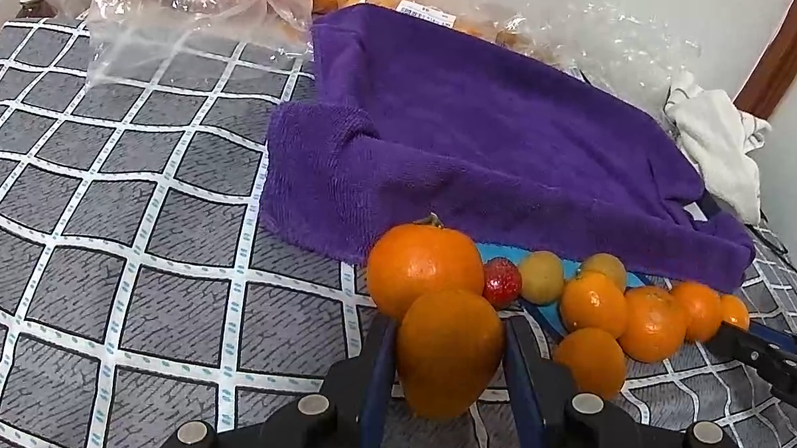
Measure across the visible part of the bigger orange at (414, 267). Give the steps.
Physical size ≈ 4.0 cm
Edge pixels: (367, 282), (477, 249)
Size in pixels = √((477 − 367)² + (282 − 249)²) = 115 px
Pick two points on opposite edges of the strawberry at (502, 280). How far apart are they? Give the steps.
Physical size ≈ 2.2 cm
Edge pixels: (502, 309), (503, 257)
Size in pixels = √((503 − 502)² + (309 − 257)²) = 52 px
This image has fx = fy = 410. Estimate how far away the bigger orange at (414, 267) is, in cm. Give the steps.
Distance = focal length × physical size ÷ size in pixels = 410 × 4.0 ÷ 115 = 14.3 cm
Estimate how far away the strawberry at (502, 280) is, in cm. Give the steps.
Distance = focal length × physical size ÷ size in pixels = 410 × 2.2 ÷ 52 = 17.3 cm
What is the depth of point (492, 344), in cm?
10.9
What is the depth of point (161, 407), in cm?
8.9
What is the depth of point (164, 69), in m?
0.19
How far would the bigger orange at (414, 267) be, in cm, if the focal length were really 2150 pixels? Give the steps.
Distance = focal length × physical size ÷ size in pixels = 2150 × 4.0 ÷ 115 = 74.8 cm
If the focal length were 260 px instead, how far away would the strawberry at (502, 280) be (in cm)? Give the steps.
Distance = focal length × physical size ÷ size in pixels = 260 × 2.2 ÷ 52 = 11.0 cm
